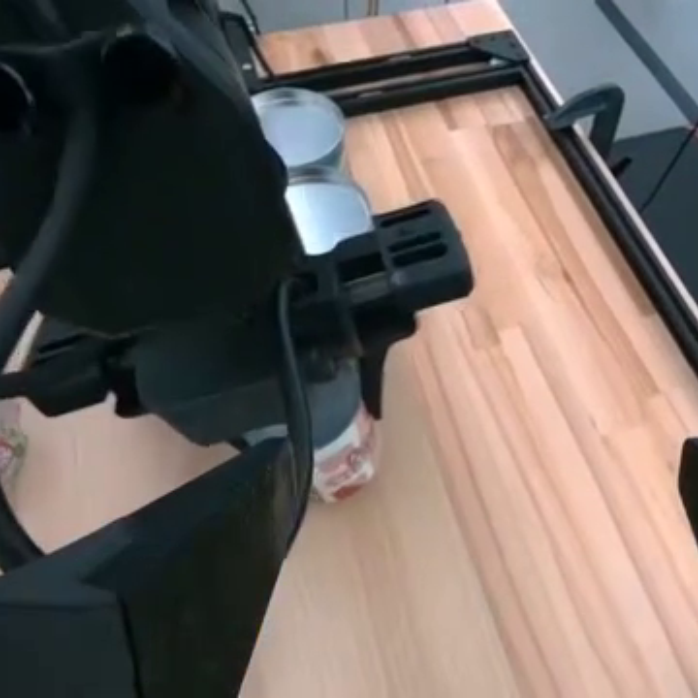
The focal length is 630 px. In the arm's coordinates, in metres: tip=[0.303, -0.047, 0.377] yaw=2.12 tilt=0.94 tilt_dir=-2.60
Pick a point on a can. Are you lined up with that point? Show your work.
Can: pixel (297, 113)
Going straight down, the gripper lands at: (451, 658)
Gap right in the image ≈ -0.093 m
Gap up in the image ≈ 0.279 m
Image right, in the arm's axes = (cos(yaw), sin(yaw)) = (cos(2.12), sin(2.12)) = (-0.522, 0.853)
Image up, in the arm's axes = (-sin(yaw), cos(yaw)) = (-0.853, -0.522)
Move = gap right · image right + gap up · image up = -0.093 · (-0.522, 0.853) + 0.279 · (-0.853, -0.522) = (-0.189, -0.225) m
New position = tip + move = (0.303, -0.047) + (-0.189, -0.225) = (0.114, -0.272) m
Distance to move = √((-0.189)² + (-0.225)²) = 0.294 m
Lined up (within 0.02 m)? 0.294 ≥ 0.02, so no
